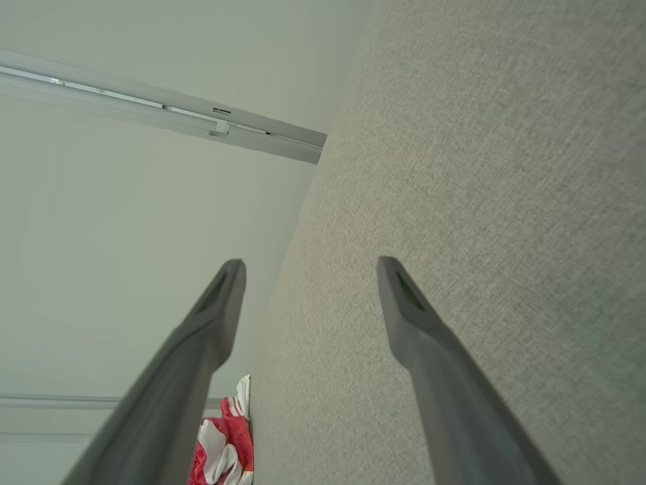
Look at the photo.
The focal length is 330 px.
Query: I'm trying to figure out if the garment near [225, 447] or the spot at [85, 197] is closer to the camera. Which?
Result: The garment near [225, 447]
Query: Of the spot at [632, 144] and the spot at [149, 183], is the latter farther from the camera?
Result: Yes
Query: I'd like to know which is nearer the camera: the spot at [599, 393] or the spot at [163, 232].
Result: The spot at [599, 393]
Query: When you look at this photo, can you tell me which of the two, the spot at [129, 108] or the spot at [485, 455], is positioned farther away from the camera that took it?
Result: The spot at [129, 108]
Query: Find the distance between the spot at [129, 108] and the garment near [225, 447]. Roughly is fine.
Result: 64 cm
